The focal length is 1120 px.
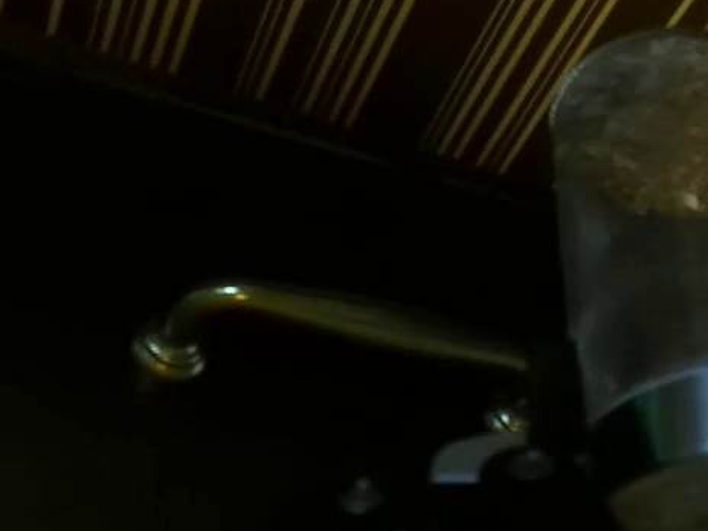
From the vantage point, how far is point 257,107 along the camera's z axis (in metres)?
0.596

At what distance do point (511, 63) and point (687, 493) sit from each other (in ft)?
1.484

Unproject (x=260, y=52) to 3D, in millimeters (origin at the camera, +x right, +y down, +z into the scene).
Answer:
(-44, -105, 569)

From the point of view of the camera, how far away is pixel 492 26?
552mm

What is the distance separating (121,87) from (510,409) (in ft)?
0.494

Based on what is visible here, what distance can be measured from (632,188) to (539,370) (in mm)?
38

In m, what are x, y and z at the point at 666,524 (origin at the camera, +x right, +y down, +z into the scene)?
(0.041, 0.034, 0.141)

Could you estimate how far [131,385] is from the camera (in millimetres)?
284

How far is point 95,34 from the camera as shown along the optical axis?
1.848ft

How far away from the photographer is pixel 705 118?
0.178 meters

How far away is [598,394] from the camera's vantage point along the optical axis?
15.1cm

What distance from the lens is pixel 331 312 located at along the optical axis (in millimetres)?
275

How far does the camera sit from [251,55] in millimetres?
571

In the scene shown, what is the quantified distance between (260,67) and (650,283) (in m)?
0.441

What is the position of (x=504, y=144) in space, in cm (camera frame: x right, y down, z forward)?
(8.3, -6.7, 61.0)

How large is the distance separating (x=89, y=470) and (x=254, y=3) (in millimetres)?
330

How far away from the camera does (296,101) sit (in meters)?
0.592
